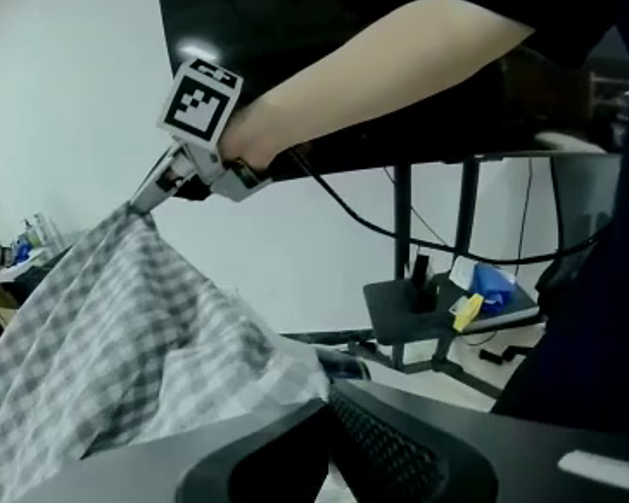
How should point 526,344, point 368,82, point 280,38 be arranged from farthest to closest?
point 526,344 → point 280,38 → point 368,82

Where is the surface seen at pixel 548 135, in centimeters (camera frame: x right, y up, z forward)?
(52.5, 26.7, 43.7)

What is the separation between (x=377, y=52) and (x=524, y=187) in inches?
42.11

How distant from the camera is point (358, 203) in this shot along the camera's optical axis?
101.1cm

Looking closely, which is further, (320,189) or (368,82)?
(320,189)

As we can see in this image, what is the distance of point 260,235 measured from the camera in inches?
43.54

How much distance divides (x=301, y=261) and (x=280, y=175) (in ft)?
2.13

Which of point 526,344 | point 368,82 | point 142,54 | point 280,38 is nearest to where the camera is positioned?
point 368,82

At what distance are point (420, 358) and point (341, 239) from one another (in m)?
0.67

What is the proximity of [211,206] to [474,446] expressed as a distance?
114.0 cm

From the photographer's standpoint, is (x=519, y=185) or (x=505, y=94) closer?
(x=505, y=94)

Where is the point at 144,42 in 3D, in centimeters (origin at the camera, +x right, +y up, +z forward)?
(-66.8, 81.6, 75.9)

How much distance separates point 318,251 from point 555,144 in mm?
899

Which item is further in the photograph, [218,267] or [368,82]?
[218,267]

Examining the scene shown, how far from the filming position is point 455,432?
0.06 meters

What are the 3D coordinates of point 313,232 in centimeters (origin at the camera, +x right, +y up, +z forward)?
(-0.4, 8.0, 108.3)

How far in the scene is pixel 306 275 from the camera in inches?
46.46

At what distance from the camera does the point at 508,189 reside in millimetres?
902

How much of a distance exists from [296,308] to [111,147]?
1.14 meters

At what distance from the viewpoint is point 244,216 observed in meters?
1.07

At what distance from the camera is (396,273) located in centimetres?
80.7

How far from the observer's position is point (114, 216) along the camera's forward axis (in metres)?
0.29

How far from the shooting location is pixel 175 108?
0.22 m
